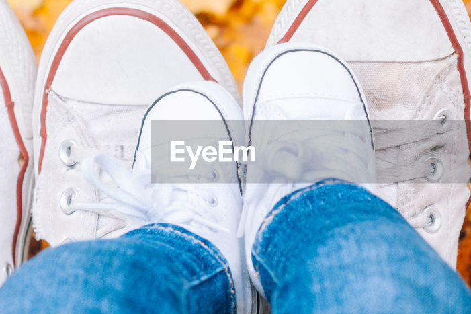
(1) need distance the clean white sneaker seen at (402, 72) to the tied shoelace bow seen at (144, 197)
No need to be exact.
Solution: 16 cm
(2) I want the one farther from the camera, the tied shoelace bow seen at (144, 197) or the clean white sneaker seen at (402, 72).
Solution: The clean white sneaker
